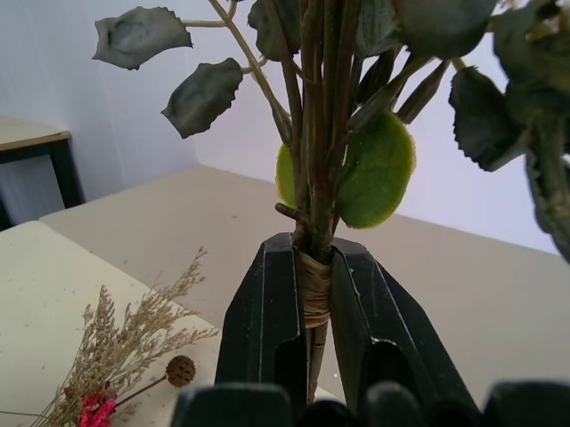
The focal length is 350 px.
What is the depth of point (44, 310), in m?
0.424
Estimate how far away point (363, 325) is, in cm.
6.4
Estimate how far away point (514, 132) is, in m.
0.071
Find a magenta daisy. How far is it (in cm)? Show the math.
Position in the image: (90, 411)
Opposite edges: (84, 407), (112, 413)
Size in pixels = √((112 - 84)² + (413 - 407)²) = 29 px
Physical size ≈ 2.1 cm
Depth = focal length × physical size / size in pixels = 350 × 2.1 / 29 = 25.3 cm
